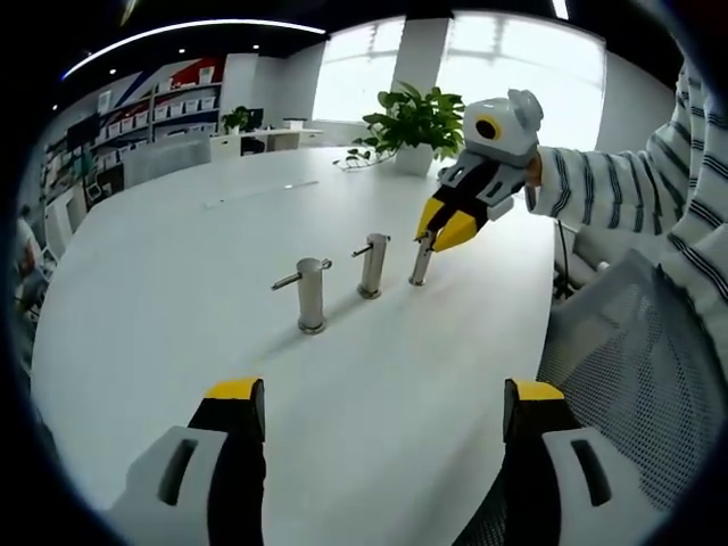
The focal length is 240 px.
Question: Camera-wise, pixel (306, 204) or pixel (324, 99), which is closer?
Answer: It's pixel (306, 204).

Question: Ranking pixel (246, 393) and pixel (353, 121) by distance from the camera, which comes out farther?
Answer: Pixel (353, 121).

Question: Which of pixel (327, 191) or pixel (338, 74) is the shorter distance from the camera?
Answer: Going with pixel (327, 191).

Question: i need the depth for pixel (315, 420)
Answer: Estimated at 13.9 centimetres.

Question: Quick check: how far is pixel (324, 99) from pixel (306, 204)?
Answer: 401.4 centimetres or so.

